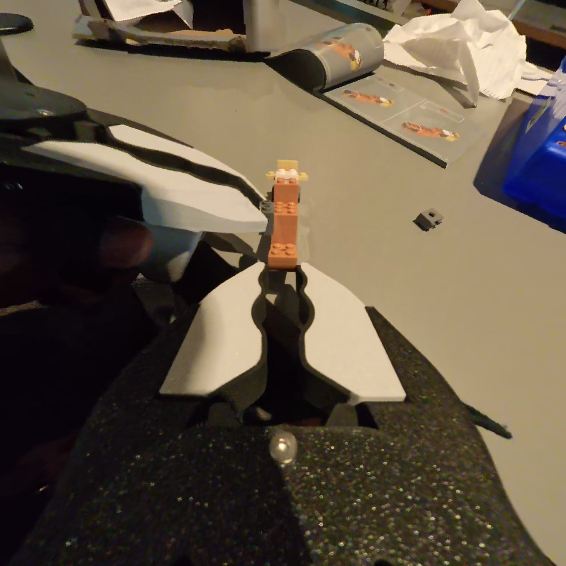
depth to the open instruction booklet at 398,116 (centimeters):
29.6
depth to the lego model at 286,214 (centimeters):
13.9
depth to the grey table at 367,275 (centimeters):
17.4
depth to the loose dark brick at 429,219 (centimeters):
19.7
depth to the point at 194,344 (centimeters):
7.7
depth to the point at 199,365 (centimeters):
7.1
